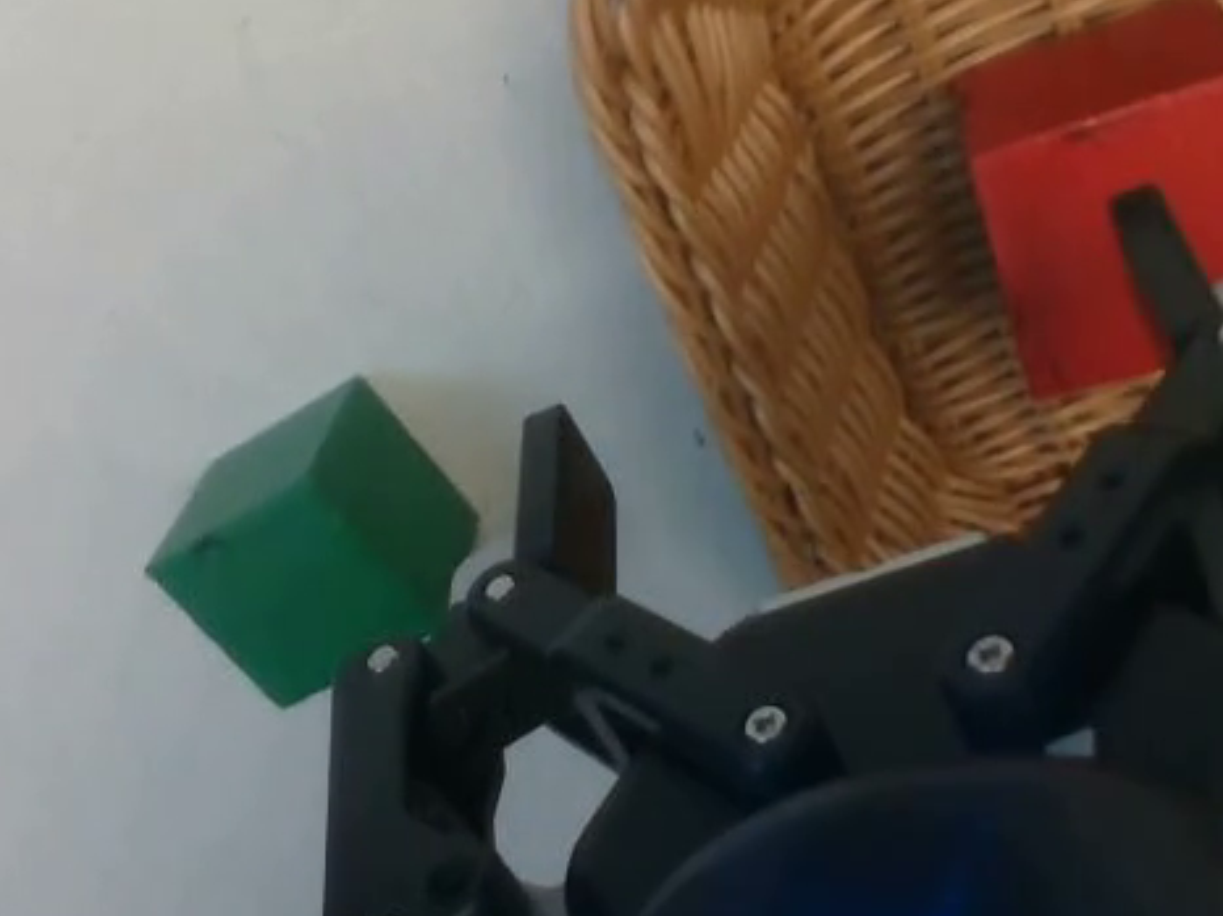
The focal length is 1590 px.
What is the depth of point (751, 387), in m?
0.301
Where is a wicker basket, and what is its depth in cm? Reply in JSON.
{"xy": [793, 287], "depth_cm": 31.8}
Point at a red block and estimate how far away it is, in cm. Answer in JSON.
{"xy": [1119, 161], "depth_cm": 26.3}
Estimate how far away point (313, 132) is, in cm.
35.2
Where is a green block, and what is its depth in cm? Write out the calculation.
Location: (303, 568)
Endpoints: (214, 639), (426, 451)
Apparent size = √((426 - 214)² + (639 - 451)²) = 283 px
Actual size ≈ 6.8 cm
Depth = focal length × actual size / apparent size = 1590 × 6.8 / 283 = 38.2 cm
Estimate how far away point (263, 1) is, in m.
0.337
